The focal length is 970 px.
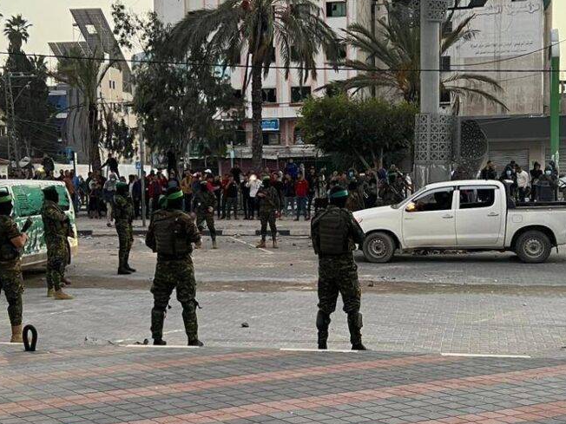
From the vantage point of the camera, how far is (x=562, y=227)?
18.9 meters

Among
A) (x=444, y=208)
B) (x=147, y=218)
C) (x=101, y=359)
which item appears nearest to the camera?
(x=101, y=359)

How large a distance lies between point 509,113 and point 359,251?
52.6 m

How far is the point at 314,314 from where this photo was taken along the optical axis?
42.8 feet

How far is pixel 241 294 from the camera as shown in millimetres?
15245

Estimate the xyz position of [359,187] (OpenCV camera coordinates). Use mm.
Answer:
(1956, -618, 24719)

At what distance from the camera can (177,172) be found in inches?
1418

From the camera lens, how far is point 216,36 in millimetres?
33866

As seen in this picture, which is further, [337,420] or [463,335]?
[463,335]

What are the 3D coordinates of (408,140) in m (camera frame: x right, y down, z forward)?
(5.33, -3.02, 41.26)

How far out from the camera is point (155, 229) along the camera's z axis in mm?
9891

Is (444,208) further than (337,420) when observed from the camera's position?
Yes

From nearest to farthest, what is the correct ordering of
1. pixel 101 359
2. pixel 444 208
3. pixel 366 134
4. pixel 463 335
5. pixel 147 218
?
pixel 101 359 < pixel 463 335 < pixel 444 208 < pixel 147 218 < pixel 366 134

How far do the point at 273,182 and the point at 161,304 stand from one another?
51.3ft

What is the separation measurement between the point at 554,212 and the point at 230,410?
13425 millimetres

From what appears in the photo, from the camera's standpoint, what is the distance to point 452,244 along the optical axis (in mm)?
19062

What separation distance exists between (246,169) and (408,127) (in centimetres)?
2713

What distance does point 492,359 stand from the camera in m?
8.92

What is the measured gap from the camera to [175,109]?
4670 centimetres

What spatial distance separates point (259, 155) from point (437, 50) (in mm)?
10853

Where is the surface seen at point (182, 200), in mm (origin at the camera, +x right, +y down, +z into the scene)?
(-1053, -118, 10163)

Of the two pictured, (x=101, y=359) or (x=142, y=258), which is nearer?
(x=101, y=359)

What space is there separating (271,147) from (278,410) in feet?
211
